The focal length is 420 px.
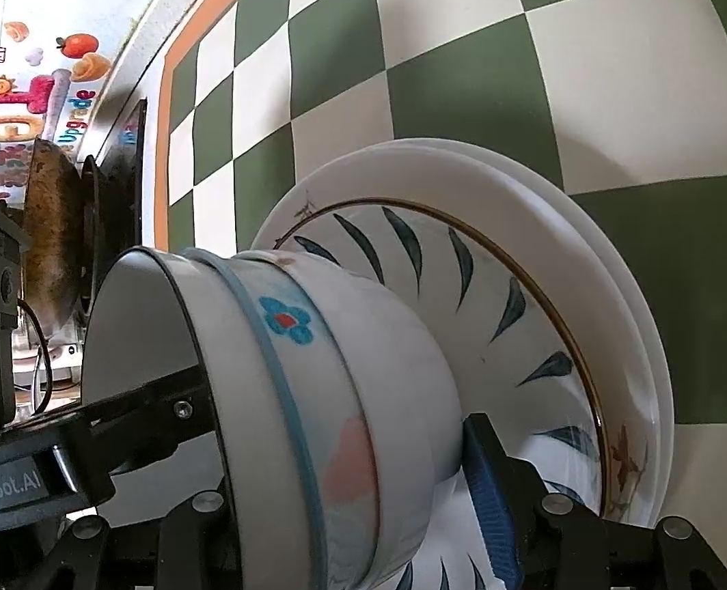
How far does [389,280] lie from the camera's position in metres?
0.149

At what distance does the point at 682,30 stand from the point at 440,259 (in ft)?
0.391

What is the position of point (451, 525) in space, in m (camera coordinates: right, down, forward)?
(0.033, 0.086, 0.139)

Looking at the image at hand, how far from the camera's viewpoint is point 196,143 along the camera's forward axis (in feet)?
1.082

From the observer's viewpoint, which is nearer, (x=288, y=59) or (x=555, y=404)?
(x=555, y=404)

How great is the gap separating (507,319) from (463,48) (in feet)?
0.376

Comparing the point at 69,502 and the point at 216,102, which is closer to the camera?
the point at 69,502

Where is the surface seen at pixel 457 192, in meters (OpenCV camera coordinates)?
(0.025, -0.028, 0.110)

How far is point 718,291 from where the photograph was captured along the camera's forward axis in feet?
0.308

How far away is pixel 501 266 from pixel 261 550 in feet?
0.278

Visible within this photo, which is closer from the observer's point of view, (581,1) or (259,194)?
(581,1)

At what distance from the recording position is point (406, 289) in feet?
0.472

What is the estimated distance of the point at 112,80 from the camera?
47.5cm

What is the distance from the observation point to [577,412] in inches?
3.85

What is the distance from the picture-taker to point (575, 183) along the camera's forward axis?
126 millimetres

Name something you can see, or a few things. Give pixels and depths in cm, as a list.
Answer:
- bowls (328, 416): 7.6 cm

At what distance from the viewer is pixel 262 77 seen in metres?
0.253

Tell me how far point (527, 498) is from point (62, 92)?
731 mm
